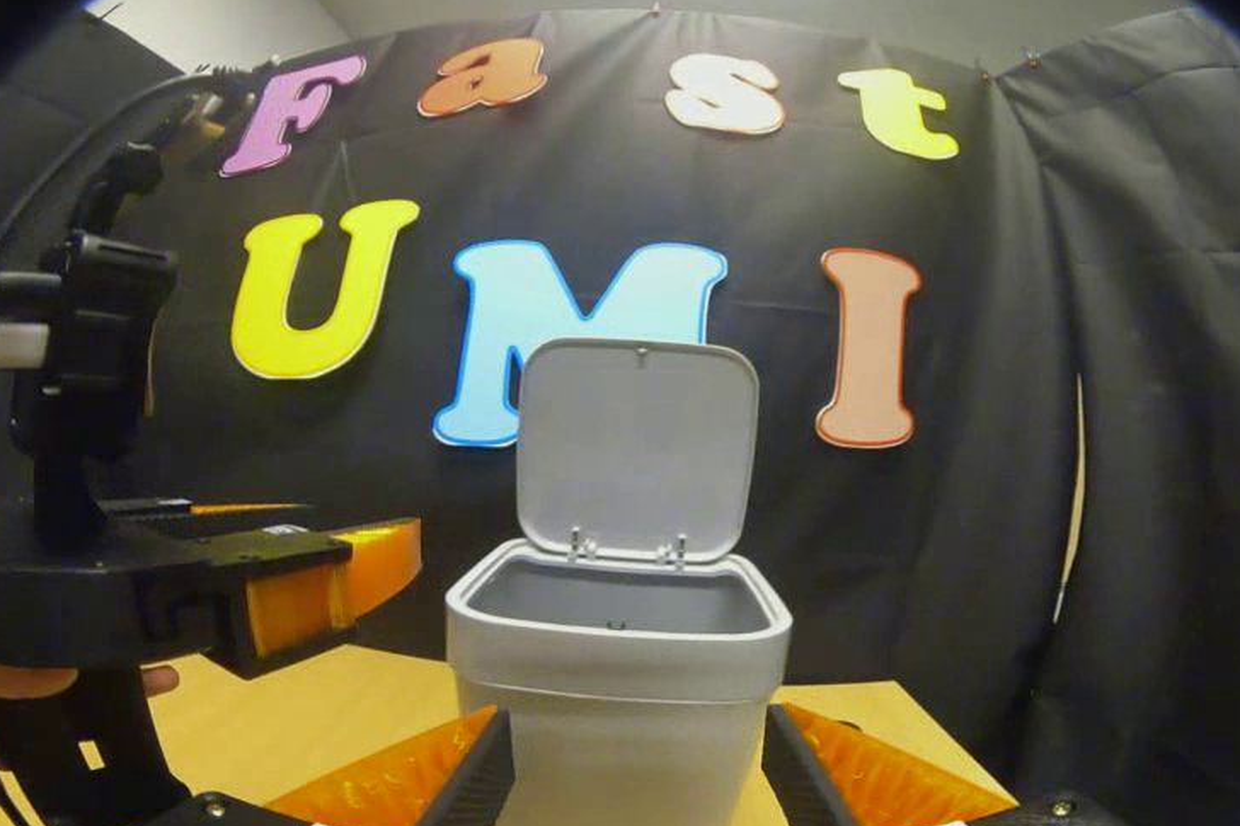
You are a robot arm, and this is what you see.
Q: How much is the width of the lid? [cm]
A: 19.4 cm
